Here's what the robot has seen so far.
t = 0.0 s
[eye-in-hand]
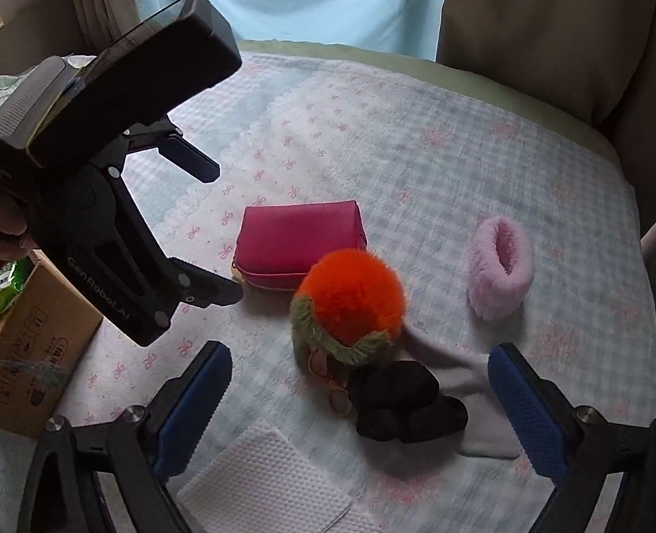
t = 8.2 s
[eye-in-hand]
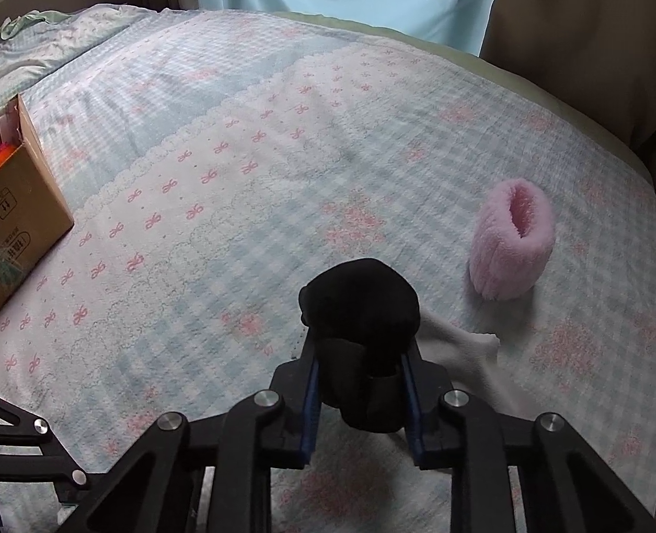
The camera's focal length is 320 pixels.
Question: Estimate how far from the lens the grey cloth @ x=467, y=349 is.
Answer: 14.5 centimetres

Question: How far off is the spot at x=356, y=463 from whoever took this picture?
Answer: 13.6 centimetres

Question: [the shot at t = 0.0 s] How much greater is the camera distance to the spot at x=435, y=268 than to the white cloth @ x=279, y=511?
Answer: 9.1 centimetres

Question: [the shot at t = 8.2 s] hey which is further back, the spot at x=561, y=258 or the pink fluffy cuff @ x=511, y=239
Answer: the spot at x=561, y=258

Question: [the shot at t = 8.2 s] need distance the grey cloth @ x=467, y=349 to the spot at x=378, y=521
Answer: 9.8 centimetres

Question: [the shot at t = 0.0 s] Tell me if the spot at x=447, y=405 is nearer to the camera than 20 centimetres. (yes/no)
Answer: yes

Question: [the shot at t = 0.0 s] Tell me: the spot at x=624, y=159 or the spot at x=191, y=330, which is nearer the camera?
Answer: the spot at x=191, y=330

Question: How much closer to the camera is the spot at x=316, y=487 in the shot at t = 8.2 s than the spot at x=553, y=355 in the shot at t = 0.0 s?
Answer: 7.2 centimetres

